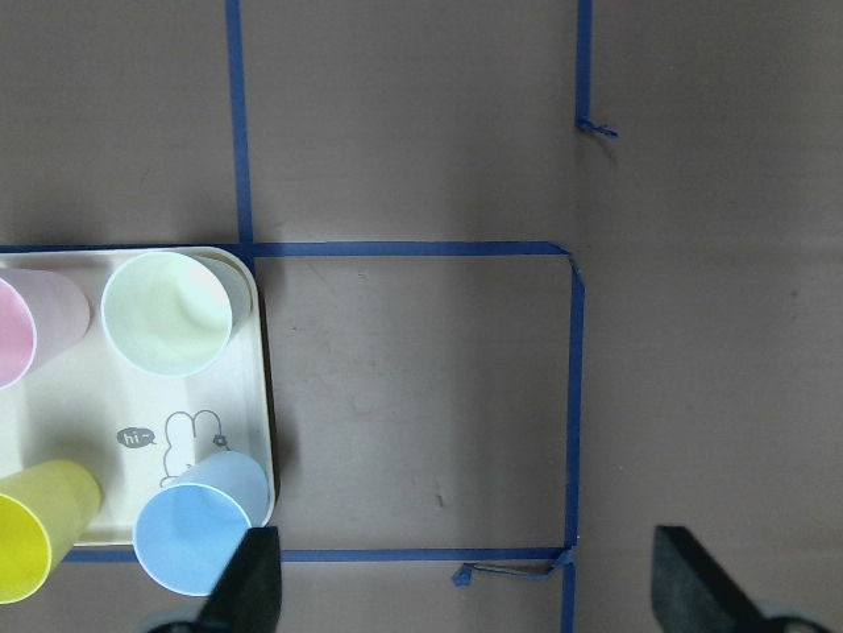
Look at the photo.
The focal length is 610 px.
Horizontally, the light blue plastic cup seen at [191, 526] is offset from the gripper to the left.
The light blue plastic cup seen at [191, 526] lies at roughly 442 mm from the camera.
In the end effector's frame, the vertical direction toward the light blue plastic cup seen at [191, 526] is down.
